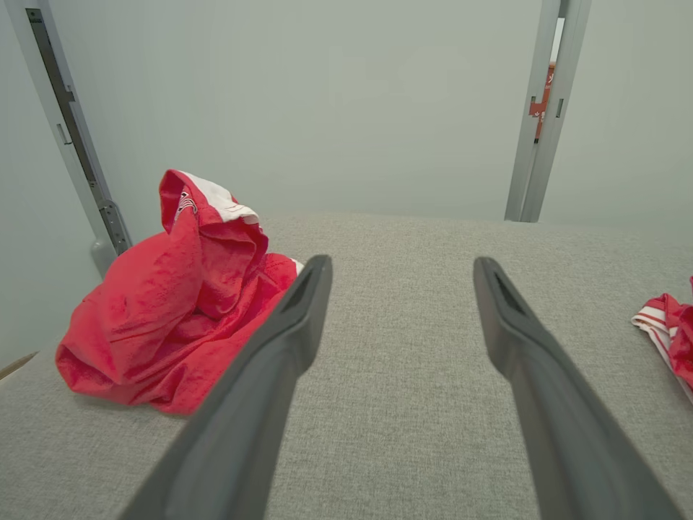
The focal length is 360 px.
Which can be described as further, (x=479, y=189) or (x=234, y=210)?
(x=479, y=189)

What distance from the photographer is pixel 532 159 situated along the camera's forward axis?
689 mm

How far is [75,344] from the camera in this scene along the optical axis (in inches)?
9.45

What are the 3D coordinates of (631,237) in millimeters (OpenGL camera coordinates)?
(364, 29, -405)

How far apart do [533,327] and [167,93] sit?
2.947 feet

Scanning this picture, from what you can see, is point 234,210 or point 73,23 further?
point 73,23

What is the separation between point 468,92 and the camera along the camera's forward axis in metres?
0.649

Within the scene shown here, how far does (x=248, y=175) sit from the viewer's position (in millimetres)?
837

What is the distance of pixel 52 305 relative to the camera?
647mm

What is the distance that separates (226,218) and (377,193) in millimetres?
564

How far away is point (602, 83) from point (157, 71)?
34.98 inches

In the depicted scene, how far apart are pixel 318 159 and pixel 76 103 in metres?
0.568

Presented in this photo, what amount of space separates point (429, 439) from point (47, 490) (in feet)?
0.723

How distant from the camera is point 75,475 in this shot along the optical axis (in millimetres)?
216

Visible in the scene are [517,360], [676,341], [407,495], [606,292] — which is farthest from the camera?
[606,292]

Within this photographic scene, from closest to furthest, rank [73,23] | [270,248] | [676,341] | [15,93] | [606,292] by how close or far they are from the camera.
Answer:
[676,341] → [606,292] → [270,248] → [15,93] → [73,23]

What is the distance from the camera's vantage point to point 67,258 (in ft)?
2.212

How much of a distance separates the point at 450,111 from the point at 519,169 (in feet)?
0.632

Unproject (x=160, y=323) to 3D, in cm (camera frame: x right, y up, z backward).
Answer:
(-11.2, -3.9, -22.7)

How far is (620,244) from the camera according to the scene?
0.390 meters

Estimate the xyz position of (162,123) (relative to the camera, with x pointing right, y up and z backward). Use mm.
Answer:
(-407, 305, -815)

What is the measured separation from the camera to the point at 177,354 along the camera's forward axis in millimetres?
241

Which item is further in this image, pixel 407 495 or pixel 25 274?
pixel 25 274
